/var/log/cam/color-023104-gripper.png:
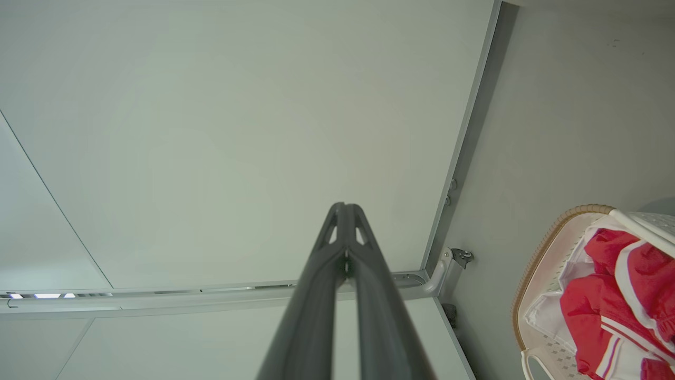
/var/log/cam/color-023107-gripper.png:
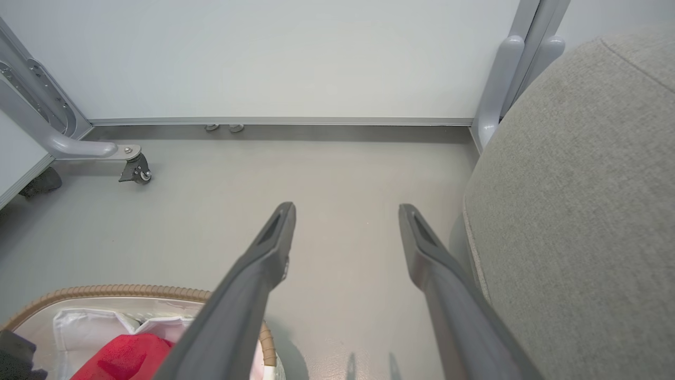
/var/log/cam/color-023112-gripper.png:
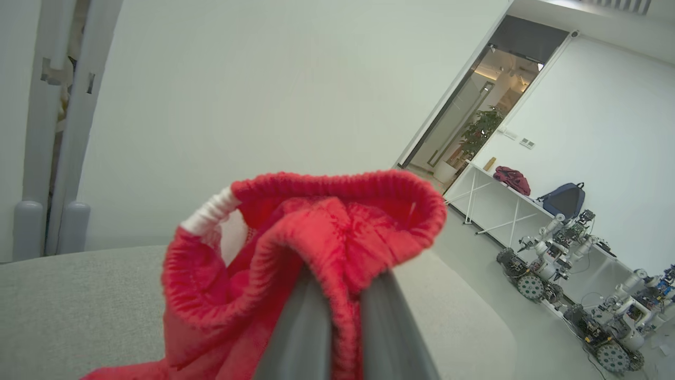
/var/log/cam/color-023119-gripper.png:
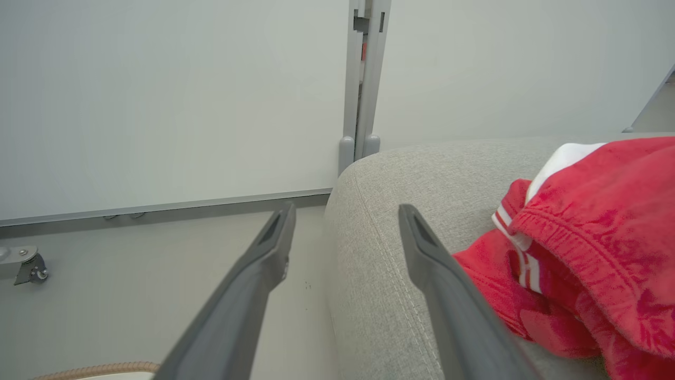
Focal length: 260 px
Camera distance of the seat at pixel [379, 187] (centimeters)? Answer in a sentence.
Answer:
In this image, the depth of the seat at pixel [379, 187] is roughly 32.6 cm.
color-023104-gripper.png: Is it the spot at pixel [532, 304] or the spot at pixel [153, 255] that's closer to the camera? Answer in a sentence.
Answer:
Depth-wise, of the spot at pixel [532, 304] and the spot at pixel [153, 255], the nearer is the spot at pixel [532, 304].
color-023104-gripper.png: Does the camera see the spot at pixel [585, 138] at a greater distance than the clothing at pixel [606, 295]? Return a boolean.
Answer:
true
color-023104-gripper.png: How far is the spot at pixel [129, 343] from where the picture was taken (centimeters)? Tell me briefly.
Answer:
The depth of the spot at pixel [129, 343] is 73.1 cm.
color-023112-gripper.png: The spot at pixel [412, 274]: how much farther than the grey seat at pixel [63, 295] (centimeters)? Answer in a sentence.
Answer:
Seen from the camera, the spot at pixel [412, 274] lies further off than the grey seat at pixel [63, 295] by about 44.1 cm.
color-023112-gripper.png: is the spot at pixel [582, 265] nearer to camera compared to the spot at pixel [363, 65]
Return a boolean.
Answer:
false
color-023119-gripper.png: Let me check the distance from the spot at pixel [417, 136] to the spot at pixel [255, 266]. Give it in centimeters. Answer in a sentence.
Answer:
The spot at pixel [417, 136] and the spot at pixel [255, 266] are 67.8 cm apart.
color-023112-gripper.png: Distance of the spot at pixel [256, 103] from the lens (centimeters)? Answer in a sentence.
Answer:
The picture puts the spot at pixel [256, 103] at a depth of 60.0 cm.
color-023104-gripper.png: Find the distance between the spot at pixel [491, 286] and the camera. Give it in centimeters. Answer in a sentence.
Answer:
The spot at pixel [491, 286] appears at a camera distance of 72.0 cm.
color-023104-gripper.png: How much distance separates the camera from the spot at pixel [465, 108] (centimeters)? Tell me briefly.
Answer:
The spot at pixel [465, 108] sits 68.3 cm from the camera.
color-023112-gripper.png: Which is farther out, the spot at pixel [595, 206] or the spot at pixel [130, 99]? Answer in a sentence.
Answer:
Between the spot at pixel [595, 206] and the spot at pixel [130, 99], the more distant from the lens is the spot at pixel [595, 206].
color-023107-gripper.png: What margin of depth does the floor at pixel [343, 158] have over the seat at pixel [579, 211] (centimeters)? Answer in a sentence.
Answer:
The difference in camera distance, the floor at pixel [343, 158] minus the seat at pixel [579, 211], is 42.7 cm.
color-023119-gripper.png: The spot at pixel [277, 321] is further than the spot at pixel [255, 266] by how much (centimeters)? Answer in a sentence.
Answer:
The front-to-back separation from the spot at pixel [255, 266] back to the spot at pixel [277, 321] is 43.7 cm.
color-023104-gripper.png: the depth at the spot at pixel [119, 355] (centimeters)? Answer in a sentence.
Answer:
The distance from the camera to the spot at pixel [119, 355] is 70.2 cm.
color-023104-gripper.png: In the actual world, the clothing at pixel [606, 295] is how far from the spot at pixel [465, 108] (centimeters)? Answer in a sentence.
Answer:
A straight line from the clothing at pixel [606, 295] to the spot at pixel [465, 108] would be 50.7 cm long.
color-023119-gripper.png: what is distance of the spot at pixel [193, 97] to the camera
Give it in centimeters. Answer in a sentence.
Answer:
The depth at the spot at pixel [193, 97] is 52.1 cm.
